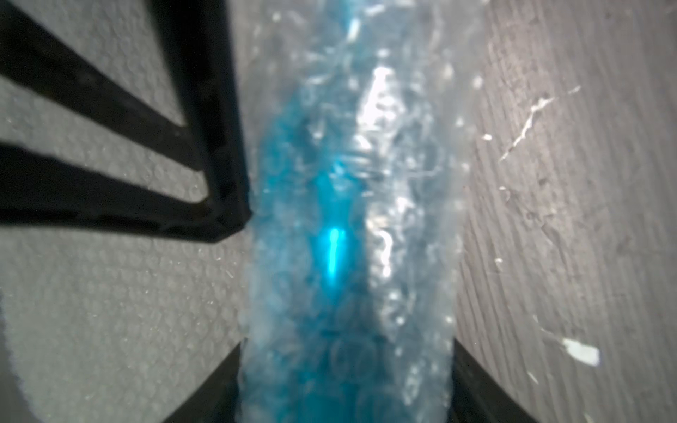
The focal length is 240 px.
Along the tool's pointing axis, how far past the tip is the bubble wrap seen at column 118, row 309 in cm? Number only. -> 3.7
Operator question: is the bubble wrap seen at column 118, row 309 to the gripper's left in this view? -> Yep
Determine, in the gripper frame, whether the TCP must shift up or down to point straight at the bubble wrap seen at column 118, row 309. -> down
